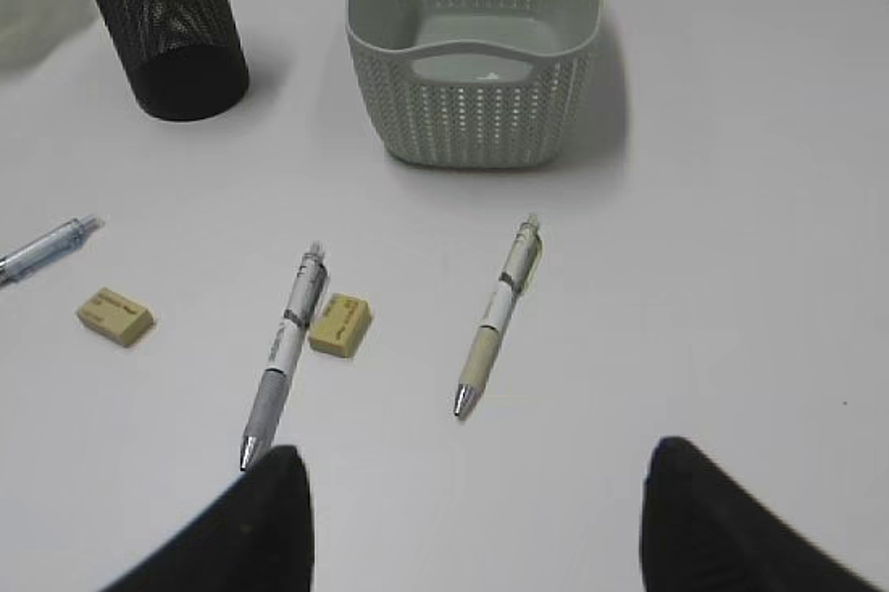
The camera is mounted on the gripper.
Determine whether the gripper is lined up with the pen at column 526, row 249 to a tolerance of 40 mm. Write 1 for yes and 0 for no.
0

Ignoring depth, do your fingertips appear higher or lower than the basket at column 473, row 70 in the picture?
In the picture, the fingertips appear lower than the basket at column 473, row 70.

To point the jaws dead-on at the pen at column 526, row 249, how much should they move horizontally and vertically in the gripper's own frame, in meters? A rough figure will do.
It's 0.03 m right and 0.07 m down in the gripper's frame.

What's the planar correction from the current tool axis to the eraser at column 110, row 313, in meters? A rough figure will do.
It's 0.19 m left and 0.09 m down.

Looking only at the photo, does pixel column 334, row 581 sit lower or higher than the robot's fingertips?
In the photo, pixel column 334, row 581 appears lower than the robot's fingertips.

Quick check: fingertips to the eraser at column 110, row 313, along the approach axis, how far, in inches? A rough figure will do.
11 in or so.

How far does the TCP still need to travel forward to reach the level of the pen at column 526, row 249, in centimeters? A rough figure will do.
Approx. 33 cm.

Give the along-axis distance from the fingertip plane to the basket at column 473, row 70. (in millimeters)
Approx. 389 mm.

